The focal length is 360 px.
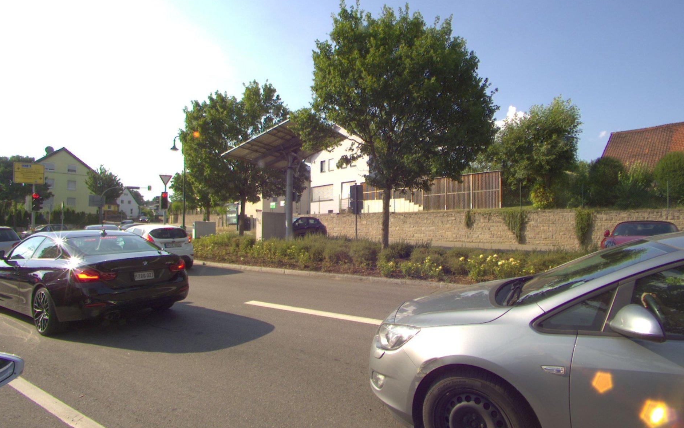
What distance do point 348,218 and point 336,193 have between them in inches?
368

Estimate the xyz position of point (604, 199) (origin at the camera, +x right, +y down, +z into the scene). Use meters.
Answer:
(14.01, -0.72, 19.15)

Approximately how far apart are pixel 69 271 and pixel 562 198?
78.3 feet

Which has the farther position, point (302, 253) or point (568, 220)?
point (568, 220)

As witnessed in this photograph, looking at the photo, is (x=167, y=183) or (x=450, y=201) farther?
(x=450, y=201)

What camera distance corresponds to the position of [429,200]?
28.4 meters

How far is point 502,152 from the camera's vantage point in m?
20.5

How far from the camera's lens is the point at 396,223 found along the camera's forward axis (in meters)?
27.9

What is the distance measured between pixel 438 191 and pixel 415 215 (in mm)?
2892

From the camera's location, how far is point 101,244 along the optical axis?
719cm

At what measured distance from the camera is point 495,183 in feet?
80.5

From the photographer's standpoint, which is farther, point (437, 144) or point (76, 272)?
point (437, 144)

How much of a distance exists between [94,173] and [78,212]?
22.4ft

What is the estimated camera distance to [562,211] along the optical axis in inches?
766

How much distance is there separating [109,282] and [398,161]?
7870 millimetres

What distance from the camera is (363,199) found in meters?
14.2

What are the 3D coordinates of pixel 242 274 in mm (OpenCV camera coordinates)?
(-2966, 1733, 10617)

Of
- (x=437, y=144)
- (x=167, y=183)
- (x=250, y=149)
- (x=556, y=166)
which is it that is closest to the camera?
(x=437, y=144)

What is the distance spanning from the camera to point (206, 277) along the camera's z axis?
1006cm

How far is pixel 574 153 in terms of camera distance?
74.0 feet

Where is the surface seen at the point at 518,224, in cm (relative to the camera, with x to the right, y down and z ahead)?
(1034, 62, 2095)

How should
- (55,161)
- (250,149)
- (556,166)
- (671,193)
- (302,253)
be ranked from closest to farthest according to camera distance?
1. (302,253)
2. (250,149)
3. (671,193)
4. (556,166)
5. (55,161)

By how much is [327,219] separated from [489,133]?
1000 inches
